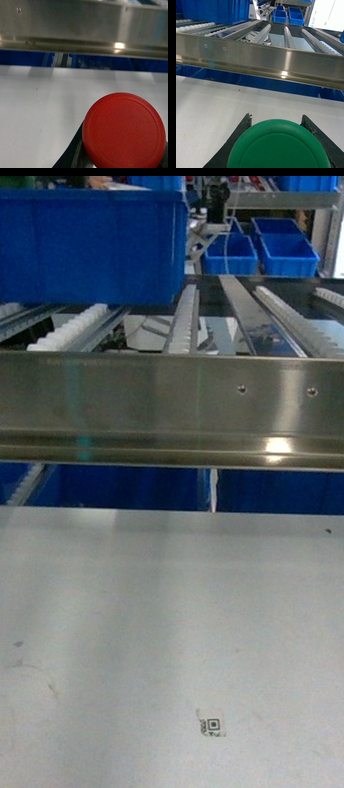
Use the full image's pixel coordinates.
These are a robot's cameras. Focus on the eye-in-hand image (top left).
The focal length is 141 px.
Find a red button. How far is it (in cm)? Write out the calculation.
Position in the image: (124, 131)
Edges: (82, 130), (165, 130)
Size in pixels = 165 − 82 = 83 px
Physical size ≈ 3.8 cm
Depth = focal length × physical size / size in pixels = 141 × 3.8 / 83 = 6.5 cm
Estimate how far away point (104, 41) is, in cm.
26.4
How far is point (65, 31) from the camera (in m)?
0.242
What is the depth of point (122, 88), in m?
0.355
